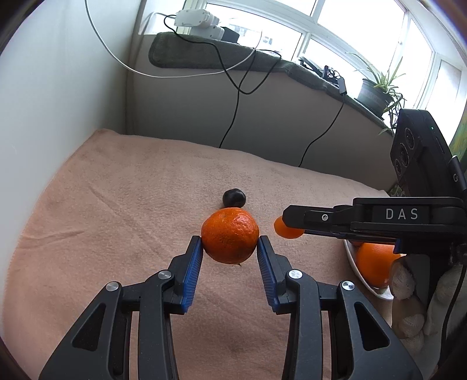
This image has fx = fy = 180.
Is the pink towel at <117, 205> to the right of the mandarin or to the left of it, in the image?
left

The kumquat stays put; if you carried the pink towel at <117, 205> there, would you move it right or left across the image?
right

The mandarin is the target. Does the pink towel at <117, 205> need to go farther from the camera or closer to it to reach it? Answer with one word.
closer

